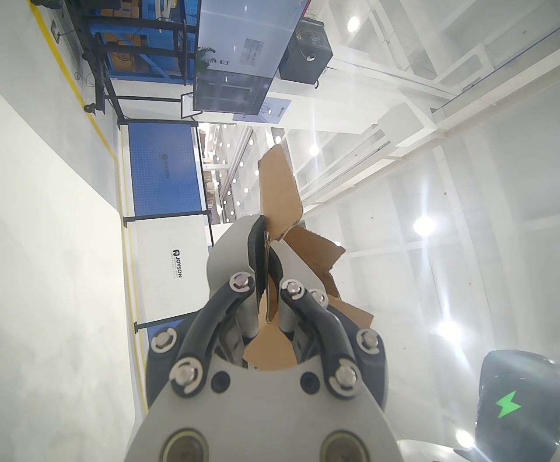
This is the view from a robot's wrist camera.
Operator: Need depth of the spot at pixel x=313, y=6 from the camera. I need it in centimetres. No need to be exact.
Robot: 311 cm
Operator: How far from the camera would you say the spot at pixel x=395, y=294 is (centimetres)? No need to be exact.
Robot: 421 cm
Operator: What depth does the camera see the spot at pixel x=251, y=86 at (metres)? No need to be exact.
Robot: 2.29 m
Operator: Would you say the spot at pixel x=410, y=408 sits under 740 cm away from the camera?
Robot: yes
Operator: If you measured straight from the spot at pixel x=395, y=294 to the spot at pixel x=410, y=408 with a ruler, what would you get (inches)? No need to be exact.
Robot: 86 in
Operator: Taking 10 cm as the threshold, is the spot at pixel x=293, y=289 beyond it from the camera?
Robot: no
